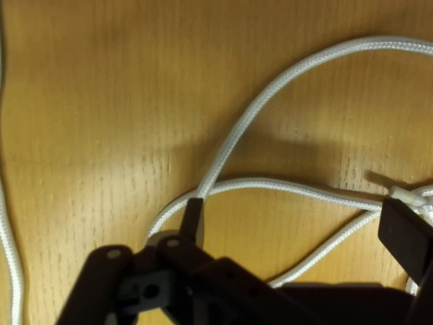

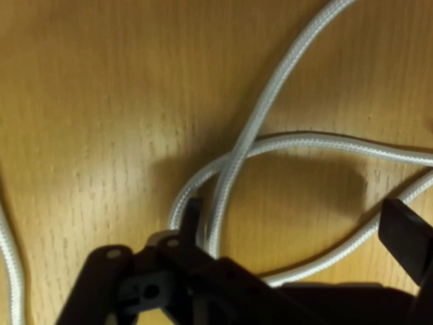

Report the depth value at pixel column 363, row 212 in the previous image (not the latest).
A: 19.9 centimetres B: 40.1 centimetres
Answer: A
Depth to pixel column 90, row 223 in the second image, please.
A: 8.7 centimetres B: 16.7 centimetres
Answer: B
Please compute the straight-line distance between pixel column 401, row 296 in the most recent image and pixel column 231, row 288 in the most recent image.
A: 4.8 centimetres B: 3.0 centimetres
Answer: A
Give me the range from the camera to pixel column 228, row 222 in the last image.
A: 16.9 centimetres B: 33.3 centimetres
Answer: A
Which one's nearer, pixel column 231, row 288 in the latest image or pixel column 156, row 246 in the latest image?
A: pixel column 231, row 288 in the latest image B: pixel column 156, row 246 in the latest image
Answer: A
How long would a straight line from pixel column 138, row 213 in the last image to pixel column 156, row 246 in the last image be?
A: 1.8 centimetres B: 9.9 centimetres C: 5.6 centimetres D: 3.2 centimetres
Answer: C
